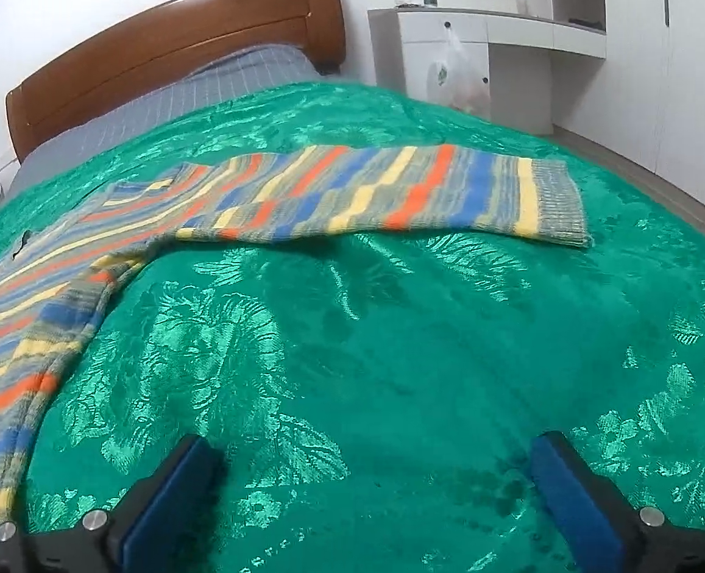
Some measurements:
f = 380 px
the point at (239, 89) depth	46 inches
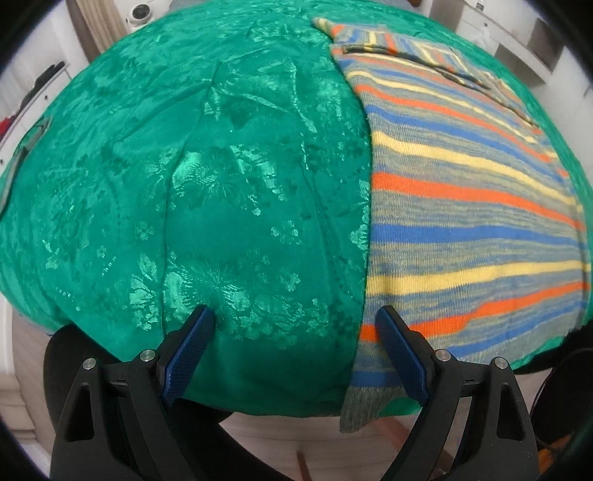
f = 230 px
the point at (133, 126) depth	5 inches
